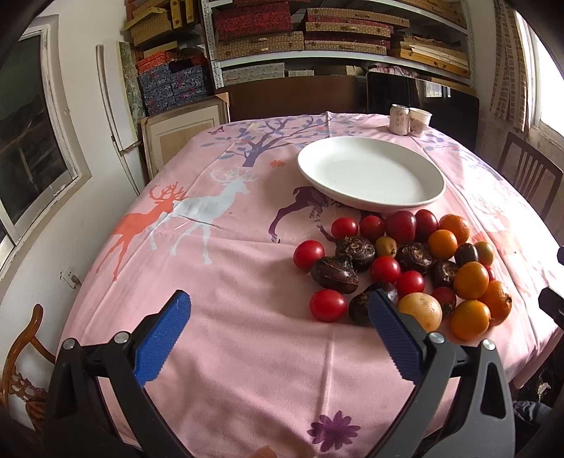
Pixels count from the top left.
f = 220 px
In the real scene, the white paper cup @ [420, 118] and the round white ceramic plate @ [367, 174] are separated by 15 inches, point to point.
Looking through the camera, the round white ceramic plate is about 14 inches away.
The vector from the smaller orange fruit @ [441, 242] to the red cherry tomato @ [328, 304] has a length of 6 inches.
